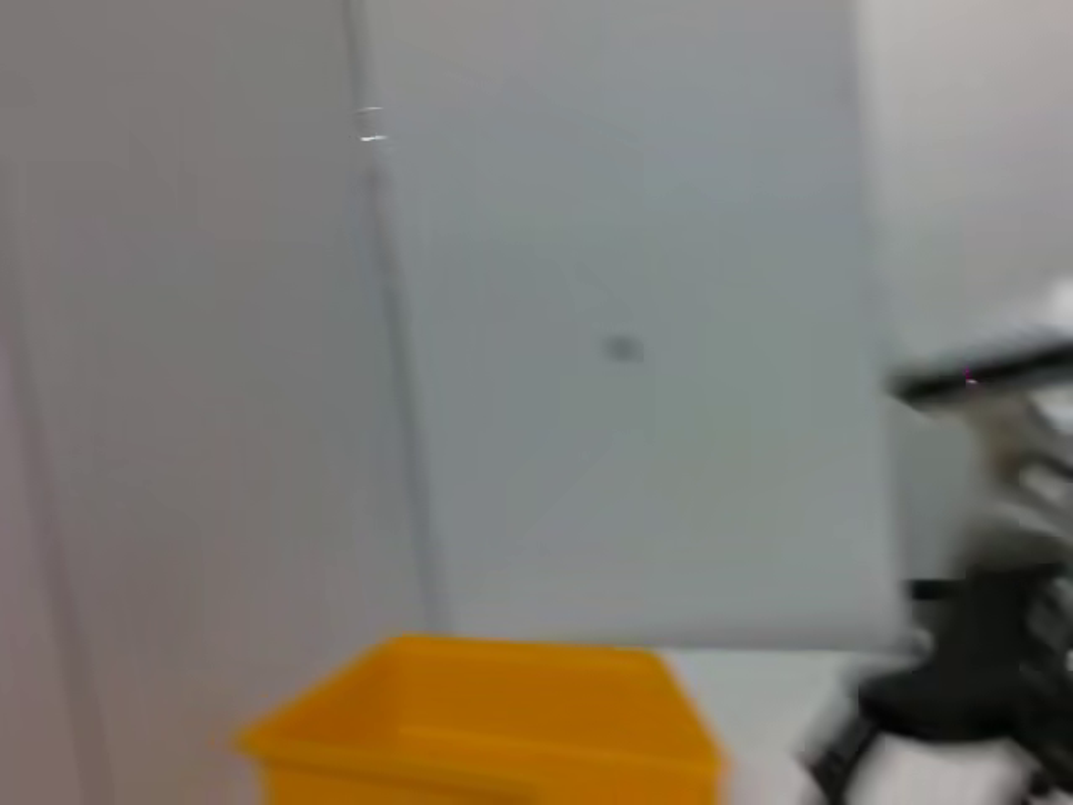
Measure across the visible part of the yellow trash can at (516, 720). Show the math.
Real size ≈ 23.5 cm
Edge pixels: (264, 720), (698, 720)
Size in pixels = 698 - 264 = 434 px
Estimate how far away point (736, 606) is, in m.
0.868
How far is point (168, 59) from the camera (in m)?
0.645
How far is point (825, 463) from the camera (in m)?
0.822
